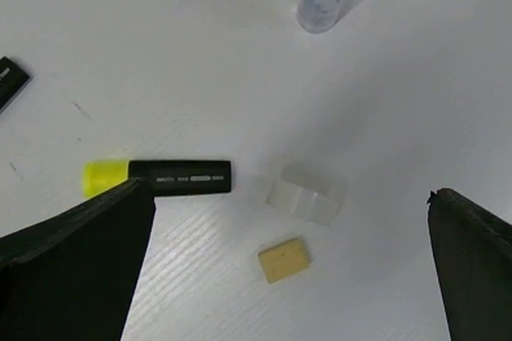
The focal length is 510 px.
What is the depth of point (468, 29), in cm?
41.1
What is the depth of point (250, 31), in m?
0.40
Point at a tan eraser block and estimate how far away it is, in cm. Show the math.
Location: (284, 259)
Endpoints: (263, 268), (306, 250)
Size in the image = √((306 - 263)² + (268 - 250)²) = 47 px
True size ≈ 3.4 cm
Depth = focal length × true size / size in the image = 510 × 3.4 / 47 = 36.9 cm
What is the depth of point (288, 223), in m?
0.38
